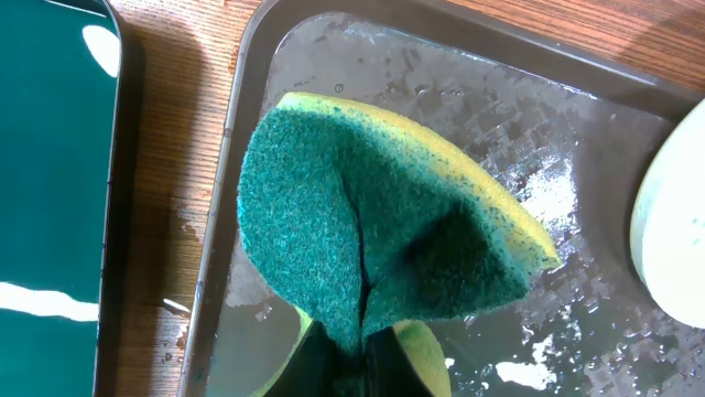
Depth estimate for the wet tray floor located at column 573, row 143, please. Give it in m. About 0.208 meters.
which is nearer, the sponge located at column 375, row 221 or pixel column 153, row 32 Closer: the sponge located at column 375, row 221
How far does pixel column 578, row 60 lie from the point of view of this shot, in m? The depth is 0.186 meters.
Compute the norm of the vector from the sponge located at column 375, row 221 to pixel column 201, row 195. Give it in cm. Around 13.2 centimeters, point to point.
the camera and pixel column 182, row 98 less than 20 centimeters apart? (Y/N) Y.
